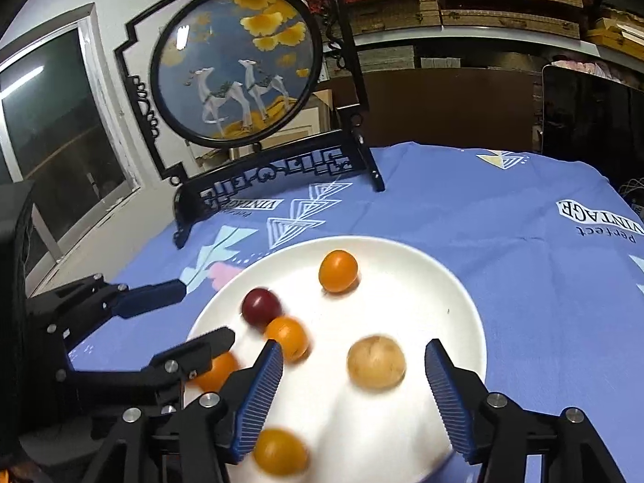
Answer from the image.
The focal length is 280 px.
Can you estimate how wide the tan fruit actually is? (Unit: m)
Around 0.042m across.
Which sits closer to the camera, the black carved stand or the white plate, in this frame?
Should be the white plate.
Which one's further back, the red plum or the tan fruit?
The red plum is the farther one.
